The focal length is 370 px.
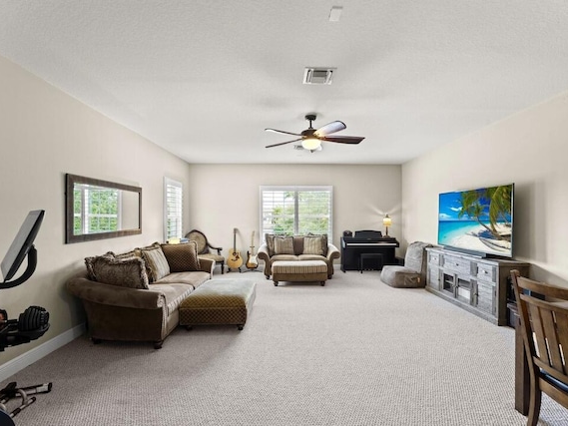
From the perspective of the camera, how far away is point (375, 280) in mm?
6837

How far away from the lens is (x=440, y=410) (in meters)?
2.45

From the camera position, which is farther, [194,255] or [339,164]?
[339,164]

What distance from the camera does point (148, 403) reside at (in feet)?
8.44

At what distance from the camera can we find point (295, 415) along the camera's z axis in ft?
7.93

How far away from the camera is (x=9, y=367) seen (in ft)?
9.81

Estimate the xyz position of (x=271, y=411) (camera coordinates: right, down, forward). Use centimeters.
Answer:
(-9, 133, 247)

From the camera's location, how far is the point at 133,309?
11.5 feet

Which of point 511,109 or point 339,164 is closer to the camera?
point 511,109

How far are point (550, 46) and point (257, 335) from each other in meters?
3.57

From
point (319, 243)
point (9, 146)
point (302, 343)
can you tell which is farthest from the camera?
point (319, 243)

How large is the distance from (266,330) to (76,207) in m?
2.37

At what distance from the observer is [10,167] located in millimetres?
3025

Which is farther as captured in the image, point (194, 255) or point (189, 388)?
point (194, 255)

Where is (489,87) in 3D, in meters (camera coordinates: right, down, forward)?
(1.97, -1.20, 3.49)

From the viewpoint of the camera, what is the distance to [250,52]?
2.85 m

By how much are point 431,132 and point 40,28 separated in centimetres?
462

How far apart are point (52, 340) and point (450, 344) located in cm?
378

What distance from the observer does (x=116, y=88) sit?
3548 mm

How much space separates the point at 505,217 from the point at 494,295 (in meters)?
0.92

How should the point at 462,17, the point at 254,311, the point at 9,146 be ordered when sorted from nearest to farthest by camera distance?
the point at 462,17, the point at 9,146, the point at 254,311

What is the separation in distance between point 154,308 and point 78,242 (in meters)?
1.17

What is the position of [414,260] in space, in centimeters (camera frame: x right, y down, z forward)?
(229, 84, 641)
